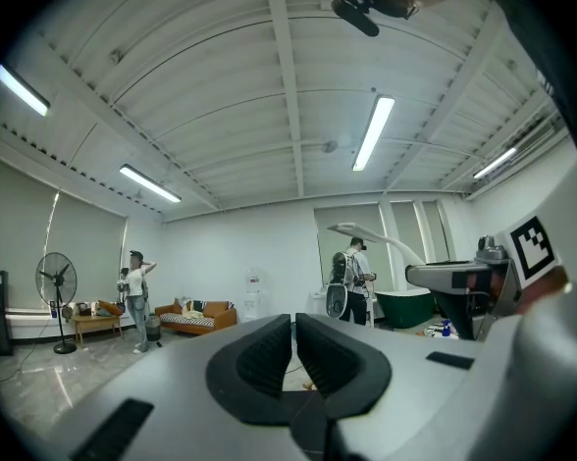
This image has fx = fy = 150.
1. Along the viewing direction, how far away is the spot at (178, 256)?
around 3.05 metres
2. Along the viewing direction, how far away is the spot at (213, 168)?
around 2.09 metres
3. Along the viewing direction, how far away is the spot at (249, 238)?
around 2.98 metres
